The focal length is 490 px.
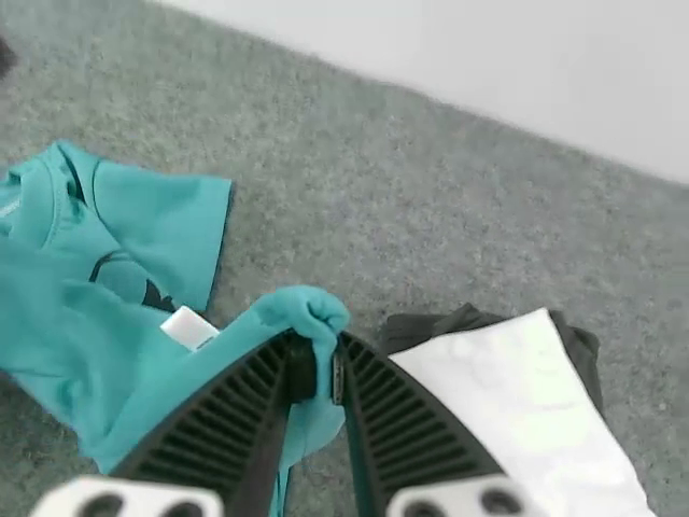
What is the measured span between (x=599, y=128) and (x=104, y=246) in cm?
46.8

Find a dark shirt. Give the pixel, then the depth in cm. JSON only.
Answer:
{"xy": [441, 324], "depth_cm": 34.5}

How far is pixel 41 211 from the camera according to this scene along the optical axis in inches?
12.66

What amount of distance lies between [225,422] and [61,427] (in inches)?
9.44

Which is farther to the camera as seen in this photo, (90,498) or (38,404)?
(38,404)

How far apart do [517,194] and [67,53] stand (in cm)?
41.6

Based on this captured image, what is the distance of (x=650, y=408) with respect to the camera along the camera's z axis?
1.244 ft

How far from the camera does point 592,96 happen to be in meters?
0.470

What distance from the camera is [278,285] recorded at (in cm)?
35.4

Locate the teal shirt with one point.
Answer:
[109, 324]

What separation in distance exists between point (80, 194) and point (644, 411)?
0.447 metres

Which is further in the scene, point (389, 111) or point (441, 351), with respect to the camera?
point (389, 111)

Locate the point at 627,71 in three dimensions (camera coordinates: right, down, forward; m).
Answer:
(0.260, -0.166, 0.443)

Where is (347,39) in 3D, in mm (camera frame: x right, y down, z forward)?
(7, -205, 466)

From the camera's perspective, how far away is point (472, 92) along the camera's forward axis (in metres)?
0.490

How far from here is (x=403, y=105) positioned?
484 millimetres

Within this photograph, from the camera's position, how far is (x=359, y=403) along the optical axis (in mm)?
103

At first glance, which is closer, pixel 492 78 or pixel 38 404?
pixel 38 404

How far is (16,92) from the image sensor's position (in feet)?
1.262
